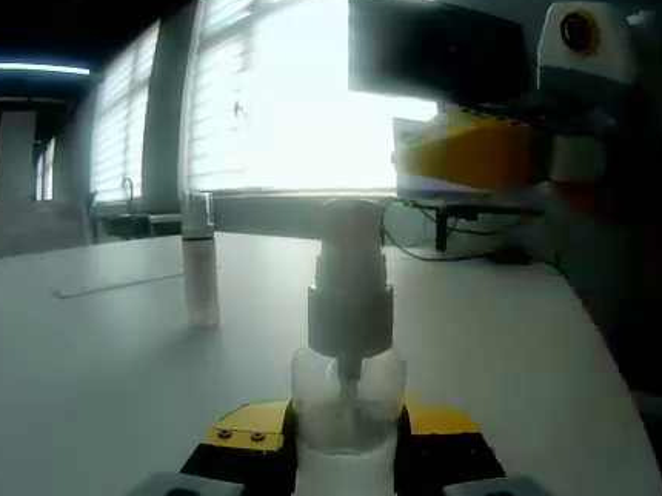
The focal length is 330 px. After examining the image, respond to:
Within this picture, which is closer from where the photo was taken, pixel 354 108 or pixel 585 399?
pixel 585 399

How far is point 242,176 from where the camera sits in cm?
178.8

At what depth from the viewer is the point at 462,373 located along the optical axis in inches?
7.80

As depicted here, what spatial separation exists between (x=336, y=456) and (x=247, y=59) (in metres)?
2.113

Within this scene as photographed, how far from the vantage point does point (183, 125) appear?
2.073m

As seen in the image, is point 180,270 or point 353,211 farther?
point 180,270

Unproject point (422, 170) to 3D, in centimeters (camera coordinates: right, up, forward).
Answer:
(3.3, 2.8, 11.3)

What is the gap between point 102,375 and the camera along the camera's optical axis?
17.2 cm

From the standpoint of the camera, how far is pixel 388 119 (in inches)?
50.60

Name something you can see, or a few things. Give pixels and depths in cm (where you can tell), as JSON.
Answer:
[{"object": "bottle", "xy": [347, 413], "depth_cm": 7.9}, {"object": "worktop", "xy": [62, 382]}]

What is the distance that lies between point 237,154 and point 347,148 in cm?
73.1

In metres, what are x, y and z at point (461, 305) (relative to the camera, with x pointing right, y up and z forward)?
(0.148, -0.064, 0.347)

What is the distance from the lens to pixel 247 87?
1728 mm

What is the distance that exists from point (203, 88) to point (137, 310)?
2.147 meters

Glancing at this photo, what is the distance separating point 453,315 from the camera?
1.052 feet

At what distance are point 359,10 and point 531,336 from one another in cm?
96.0

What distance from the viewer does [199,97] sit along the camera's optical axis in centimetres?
200.2

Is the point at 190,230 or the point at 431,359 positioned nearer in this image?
the point at 431,359
